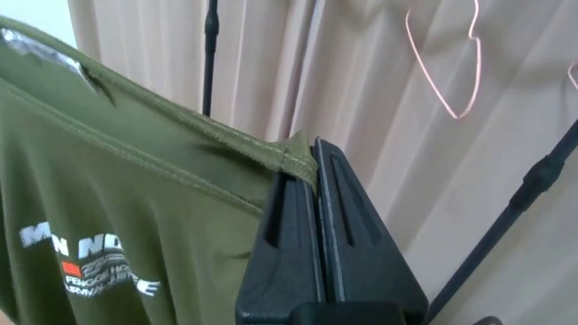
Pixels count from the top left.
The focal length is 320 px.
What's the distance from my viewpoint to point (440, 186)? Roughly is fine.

about 31 inches

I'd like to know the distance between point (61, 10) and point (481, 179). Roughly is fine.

about 63 inches

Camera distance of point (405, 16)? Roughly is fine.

about 26 inches

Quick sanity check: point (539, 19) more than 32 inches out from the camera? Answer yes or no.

no

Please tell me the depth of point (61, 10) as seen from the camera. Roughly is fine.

about 49 inches

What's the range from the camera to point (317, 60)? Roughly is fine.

about 31 inches

